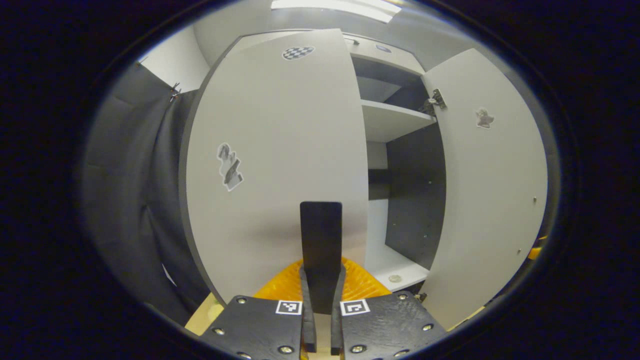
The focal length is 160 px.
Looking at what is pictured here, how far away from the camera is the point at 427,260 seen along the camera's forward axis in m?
0.325

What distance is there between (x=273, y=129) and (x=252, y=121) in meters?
0.034

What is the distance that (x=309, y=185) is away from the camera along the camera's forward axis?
6.59 inches

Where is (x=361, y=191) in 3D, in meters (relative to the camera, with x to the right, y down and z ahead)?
(0.045, 0.010, 0.167)

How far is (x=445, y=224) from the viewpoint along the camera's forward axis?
0.908 ft

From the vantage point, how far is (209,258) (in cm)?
16.5

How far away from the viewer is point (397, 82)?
347 mm

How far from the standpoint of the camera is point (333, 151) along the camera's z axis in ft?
0.559

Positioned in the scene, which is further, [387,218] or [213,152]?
[387,218]

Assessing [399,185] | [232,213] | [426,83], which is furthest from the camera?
[399,185]

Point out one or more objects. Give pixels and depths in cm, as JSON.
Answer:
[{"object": "shelf", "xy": [395, 120], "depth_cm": 33.1}]

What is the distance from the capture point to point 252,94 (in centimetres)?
17.0

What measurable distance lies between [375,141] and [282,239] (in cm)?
51.3

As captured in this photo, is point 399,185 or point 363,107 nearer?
point 363,107

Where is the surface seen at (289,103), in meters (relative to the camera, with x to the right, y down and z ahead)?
(-0.037, -0.111, 0.172)

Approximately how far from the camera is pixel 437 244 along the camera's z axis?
29.4 centimetres

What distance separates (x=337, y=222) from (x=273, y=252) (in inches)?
4.02

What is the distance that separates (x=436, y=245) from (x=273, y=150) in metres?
0.434
